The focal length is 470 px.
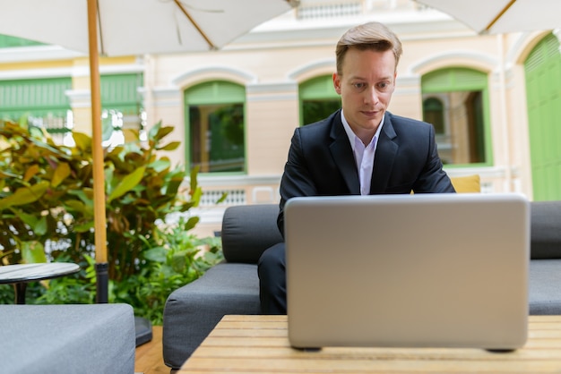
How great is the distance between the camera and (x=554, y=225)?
238 cm

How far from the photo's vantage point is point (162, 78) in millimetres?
7277

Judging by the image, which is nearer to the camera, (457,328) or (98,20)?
(457,328)

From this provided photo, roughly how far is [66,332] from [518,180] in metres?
6.75

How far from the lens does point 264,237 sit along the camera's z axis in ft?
7.84

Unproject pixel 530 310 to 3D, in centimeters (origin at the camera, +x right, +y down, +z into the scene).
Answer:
(84, 42, 157)

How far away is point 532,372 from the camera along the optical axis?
2.32 feet

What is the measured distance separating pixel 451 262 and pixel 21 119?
3105 millimetres

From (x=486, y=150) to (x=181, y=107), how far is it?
4.71 meters

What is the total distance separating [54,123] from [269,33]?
148 inches

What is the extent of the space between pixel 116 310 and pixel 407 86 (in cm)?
637

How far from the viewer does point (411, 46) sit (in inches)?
277

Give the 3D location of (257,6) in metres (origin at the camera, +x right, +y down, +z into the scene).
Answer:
(-0.14, -1.07, 2.76)

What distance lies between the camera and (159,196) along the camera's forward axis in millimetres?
2924

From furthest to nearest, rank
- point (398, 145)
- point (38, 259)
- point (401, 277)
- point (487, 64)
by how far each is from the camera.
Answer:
point (487, 64), point (38, 259), point (398, 145), point (401, 277)

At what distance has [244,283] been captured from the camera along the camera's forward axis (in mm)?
1943

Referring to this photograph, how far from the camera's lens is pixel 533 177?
6.30 meters

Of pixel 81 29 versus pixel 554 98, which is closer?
pixel 81 29

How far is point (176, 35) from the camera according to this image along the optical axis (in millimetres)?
2838

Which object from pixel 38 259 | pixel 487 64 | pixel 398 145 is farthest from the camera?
pixel 487 64

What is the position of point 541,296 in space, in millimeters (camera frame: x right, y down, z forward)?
(900, 378, 1604)

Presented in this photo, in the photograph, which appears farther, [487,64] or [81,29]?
[487,64]

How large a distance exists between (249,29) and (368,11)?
4910 mm
